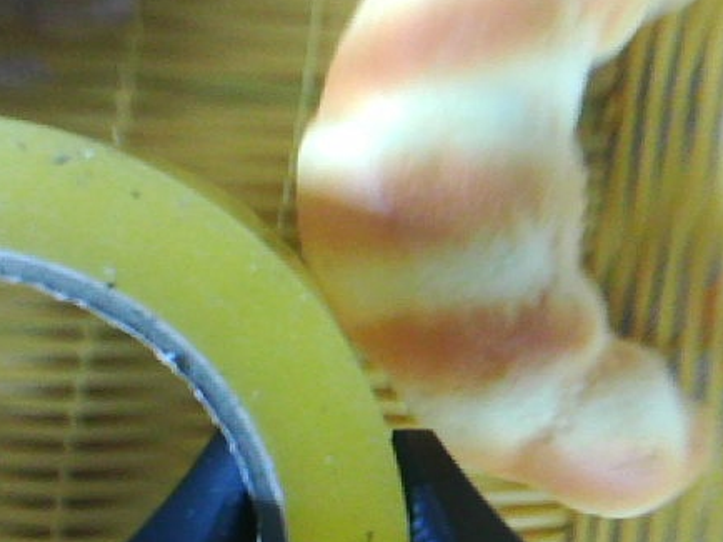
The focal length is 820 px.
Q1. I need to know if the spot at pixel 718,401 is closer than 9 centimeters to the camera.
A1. no

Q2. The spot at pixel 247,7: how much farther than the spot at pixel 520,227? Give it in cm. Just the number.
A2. 2.9

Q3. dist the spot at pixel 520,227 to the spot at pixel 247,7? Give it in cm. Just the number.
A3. 7.7

